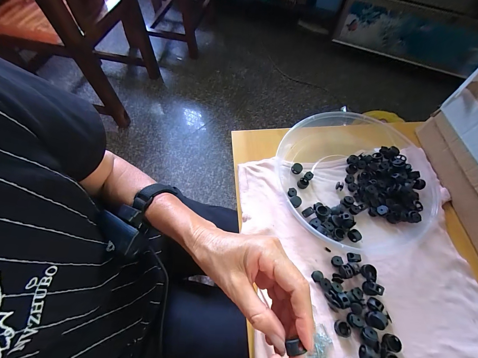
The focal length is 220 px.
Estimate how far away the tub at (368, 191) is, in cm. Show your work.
Edges: (280, 185), (439, 185)
Physical size ≈ 25.2 cm
Apparent size = 439 - 280 = 159 px
Depth = focal length · physical size / apparent size = 220 · 25.2 / 159 = 34.9 cm
